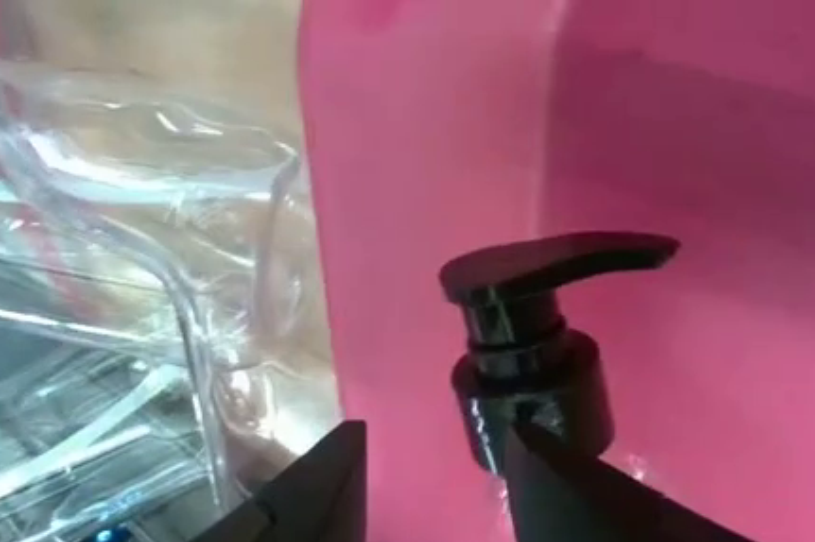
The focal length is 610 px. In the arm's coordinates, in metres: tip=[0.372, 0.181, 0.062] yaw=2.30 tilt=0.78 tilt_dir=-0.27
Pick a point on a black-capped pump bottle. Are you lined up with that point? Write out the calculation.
Black-capped pump bottle: at (543, 359)
Going straight down, the gripper lands at: (585, 300)
Error right in the image: about 0.008 m (as if seen from straight overhead; perspective puts the point's pixel left of the landing spot)
Error up in the image: about 0.015 m (as if seen from straight overhead; perspective puts the point's pixel below the landing spot)
Image right, in the arm's axes = (cos(yaw), sin(yaw)) = (cos(2.30), sin(2.30)) = (-0.666, 0.746)
Image up, in the arm's axes = (-sin(yaw), cos(yaw)) = (-0.746, -0.666)
Move = error right * image right + error up * image up = 0.008 * (-0.666, 0.746) + 0.015 * (-0.746, -0.666) = (-0.017, -0.004) m
Target = tip + move = (0.372, 0.181) + (-0.017, -0.004) = (0.355, 0.177) m
Distance to move = sqrt((-0.017)^2 + (-0.004)^2) = 0.017 m
Lined up (within 0.02 m)? 0.017 < 0.02, so yes
